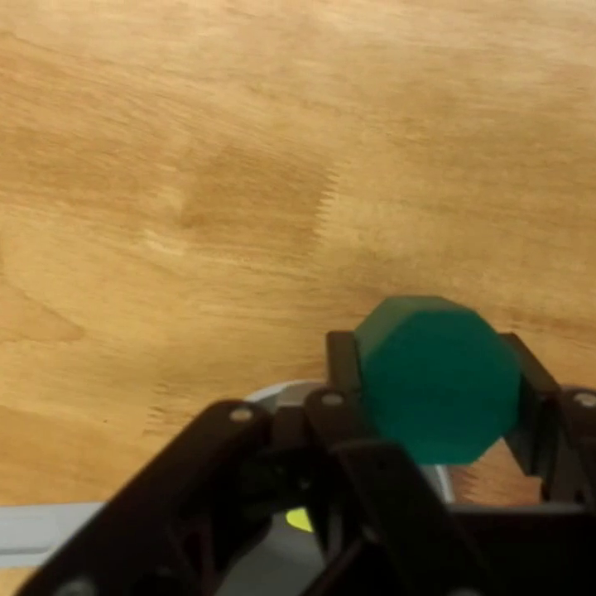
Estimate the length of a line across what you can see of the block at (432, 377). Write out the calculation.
True size ≈ 4.5 cm
Edges: (368, 315), (497, 439)
Size in the image = √((497 - 368)² + (439 - 315)²) = 179 px
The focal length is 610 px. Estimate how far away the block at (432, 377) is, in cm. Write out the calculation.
Depth = focal length · true size / size in the image = 610 · 4.5 / 179 = 15.3 cm
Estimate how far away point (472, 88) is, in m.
0.245
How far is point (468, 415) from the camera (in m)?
0.140
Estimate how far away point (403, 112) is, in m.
0.246
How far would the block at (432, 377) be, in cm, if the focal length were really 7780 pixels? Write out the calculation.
Depth = focal length · true size / size in the image = 7780 · 4.5 / 179 = 195.6 cm
